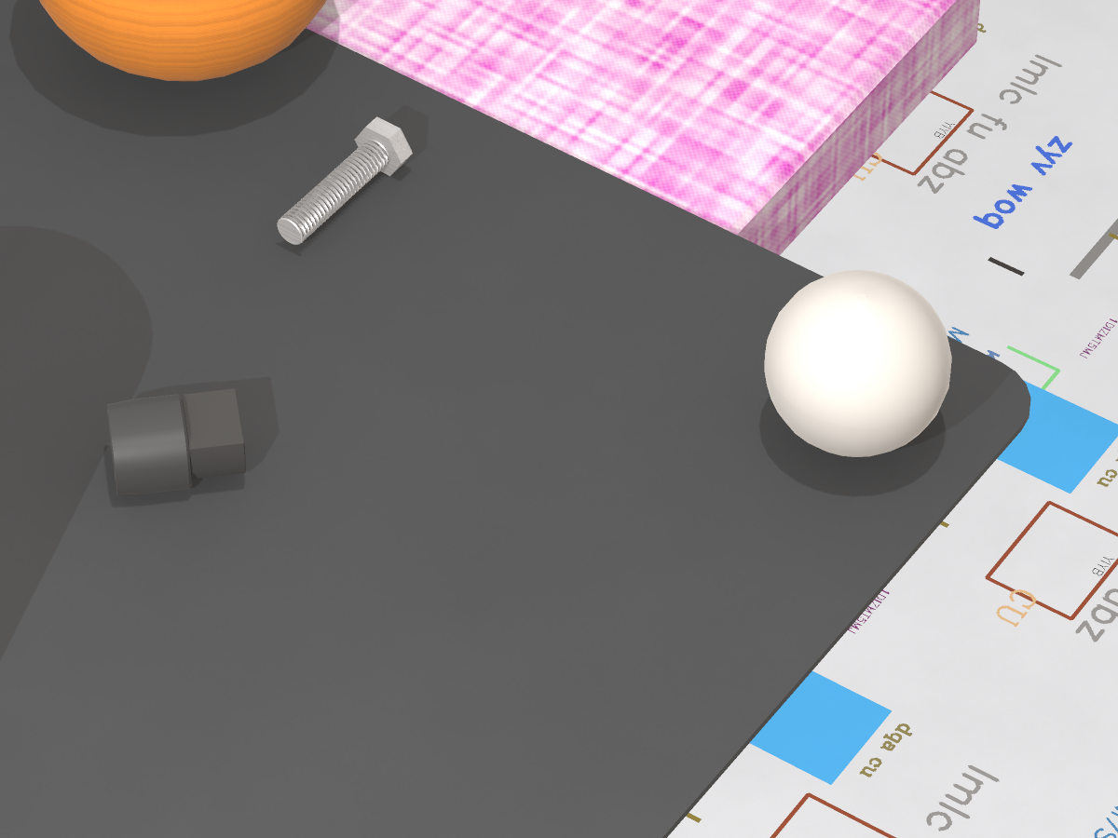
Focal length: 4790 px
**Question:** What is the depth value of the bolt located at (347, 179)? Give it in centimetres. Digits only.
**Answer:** 115.5

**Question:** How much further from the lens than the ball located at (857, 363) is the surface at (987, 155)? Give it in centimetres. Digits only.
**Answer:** 110.6

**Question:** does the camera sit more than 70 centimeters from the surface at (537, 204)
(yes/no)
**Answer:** yes

